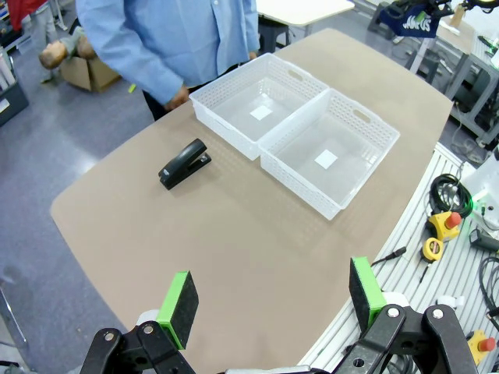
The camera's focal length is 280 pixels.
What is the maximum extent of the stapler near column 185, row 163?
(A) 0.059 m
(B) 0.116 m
(B)
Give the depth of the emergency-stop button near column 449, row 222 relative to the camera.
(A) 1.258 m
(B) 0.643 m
(B)
